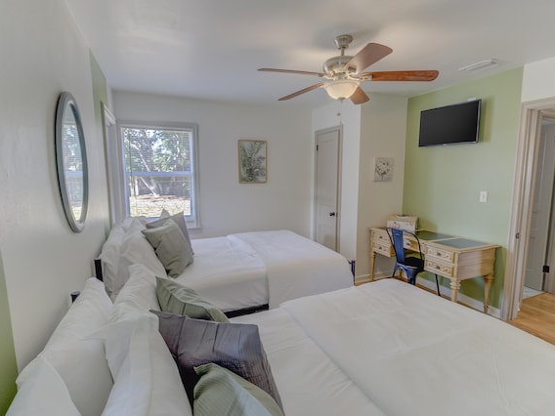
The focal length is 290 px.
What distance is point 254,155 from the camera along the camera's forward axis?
14.2 ft

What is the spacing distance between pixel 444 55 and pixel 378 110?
1270mm

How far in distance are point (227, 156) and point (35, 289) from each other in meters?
3.29

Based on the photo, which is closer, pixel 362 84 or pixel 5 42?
pixel 5 42

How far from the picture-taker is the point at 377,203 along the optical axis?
3.82m

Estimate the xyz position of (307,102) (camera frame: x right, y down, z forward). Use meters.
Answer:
(0.42, -1.49, 4.09)

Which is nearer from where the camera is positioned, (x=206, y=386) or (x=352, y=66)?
(x=206, y=386)

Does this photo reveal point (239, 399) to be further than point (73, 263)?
No

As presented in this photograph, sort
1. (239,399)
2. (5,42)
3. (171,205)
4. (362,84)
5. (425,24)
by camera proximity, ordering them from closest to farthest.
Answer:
(239,399) → (5,42) → (425,24) → (362,84) → (171,205)

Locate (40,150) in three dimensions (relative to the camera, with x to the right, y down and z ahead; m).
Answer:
(-0.95, -0.23, 1.20)

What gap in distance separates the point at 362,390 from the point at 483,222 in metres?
2.71

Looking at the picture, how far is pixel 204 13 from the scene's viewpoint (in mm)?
1804

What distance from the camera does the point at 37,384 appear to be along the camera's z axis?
688 mm

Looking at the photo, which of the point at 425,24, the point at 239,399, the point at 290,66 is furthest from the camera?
the point at 290,66

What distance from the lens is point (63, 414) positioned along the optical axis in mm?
655

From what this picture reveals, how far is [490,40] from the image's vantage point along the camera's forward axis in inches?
82.9

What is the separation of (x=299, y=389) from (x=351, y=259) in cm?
288

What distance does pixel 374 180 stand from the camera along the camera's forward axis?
3.75 m

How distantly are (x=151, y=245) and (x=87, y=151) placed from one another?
0.82 meters

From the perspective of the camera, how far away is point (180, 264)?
94.5 inches

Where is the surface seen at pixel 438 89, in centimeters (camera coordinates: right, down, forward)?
(191, -141, 339)

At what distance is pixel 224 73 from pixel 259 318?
2352 millimetres

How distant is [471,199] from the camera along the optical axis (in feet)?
10.2
